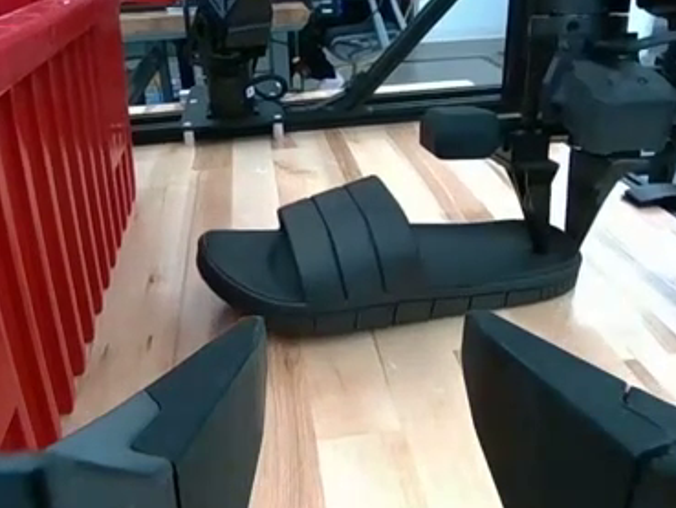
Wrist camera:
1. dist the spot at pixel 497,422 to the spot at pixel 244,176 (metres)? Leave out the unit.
0.549
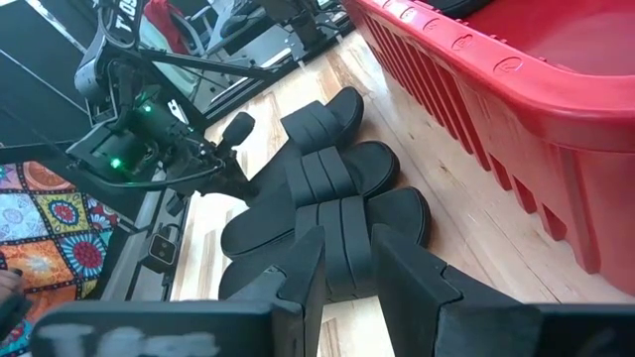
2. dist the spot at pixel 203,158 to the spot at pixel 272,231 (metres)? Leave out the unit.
0.129
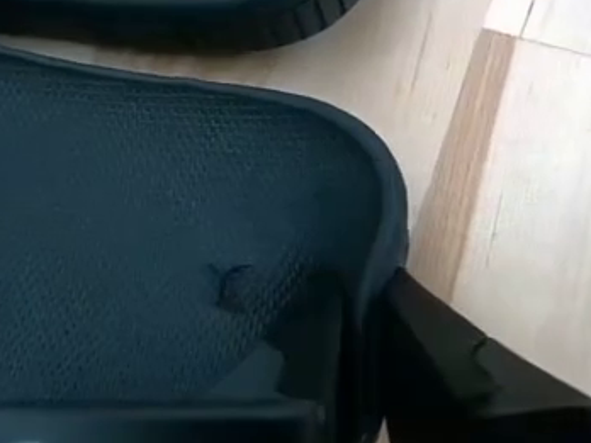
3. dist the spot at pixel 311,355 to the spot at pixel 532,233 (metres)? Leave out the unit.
0.059
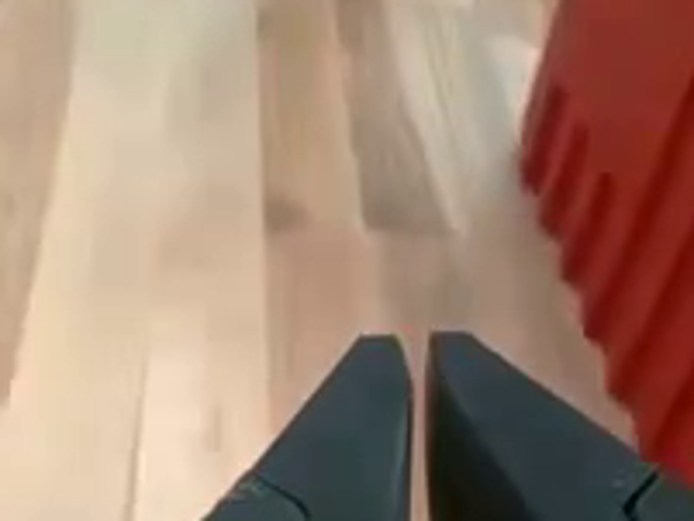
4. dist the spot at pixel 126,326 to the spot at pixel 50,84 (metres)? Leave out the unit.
0.149
